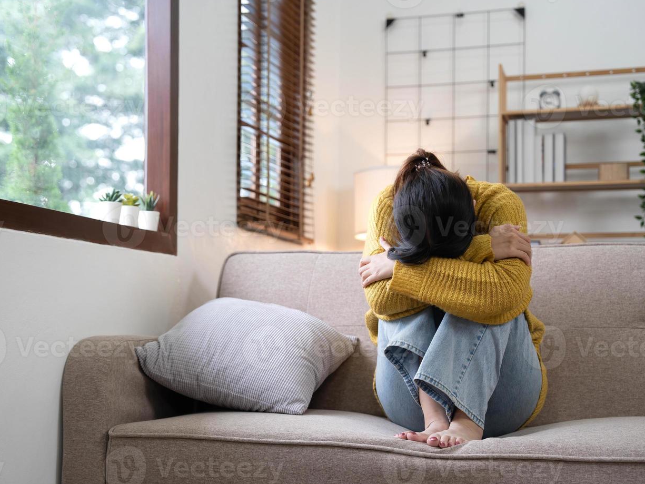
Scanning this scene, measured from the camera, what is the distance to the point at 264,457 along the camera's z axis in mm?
1392

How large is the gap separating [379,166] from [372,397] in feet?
6.55

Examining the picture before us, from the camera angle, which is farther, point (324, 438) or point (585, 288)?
point (585, 288)

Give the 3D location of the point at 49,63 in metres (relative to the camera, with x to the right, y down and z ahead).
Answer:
(-0.71, -0.46, 1.82)

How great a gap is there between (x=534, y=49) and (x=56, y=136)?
106 inches

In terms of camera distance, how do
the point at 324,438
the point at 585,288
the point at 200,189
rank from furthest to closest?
the point at 200,189 → the point at 585,288 → the point at 324,438

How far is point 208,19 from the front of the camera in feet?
7.97

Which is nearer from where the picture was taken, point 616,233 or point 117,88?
point 117,88

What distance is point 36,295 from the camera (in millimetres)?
1513

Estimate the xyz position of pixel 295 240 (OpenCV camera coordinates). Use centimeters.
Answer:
(-12, 0, 329)

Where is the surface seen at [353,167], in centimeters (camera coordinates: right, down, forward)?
(17, -41, 393)

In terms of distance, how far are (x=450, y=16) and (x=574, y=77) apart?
2.37 ft

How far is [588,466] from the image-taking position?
1.24 metres

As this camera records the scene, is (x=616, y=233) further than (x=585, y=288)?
Yes

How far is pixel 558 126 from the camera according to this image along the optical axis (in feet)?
12.0

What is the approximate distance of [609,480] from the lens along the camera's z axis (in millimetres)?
1230

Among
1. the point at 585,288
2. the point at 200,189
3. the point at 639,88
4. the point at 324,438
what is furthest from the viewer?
the point at 639,88

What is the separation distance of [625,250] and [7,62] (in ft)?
5.20

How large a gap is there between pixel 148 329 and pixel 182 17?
3.26 ft

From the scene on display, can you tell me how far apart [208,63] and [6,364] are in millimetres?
1352

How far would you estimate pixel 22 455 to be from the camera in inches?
57.5

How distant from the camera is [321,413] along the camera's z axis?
169 centimetres

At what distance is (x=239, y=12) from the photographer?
2674mm
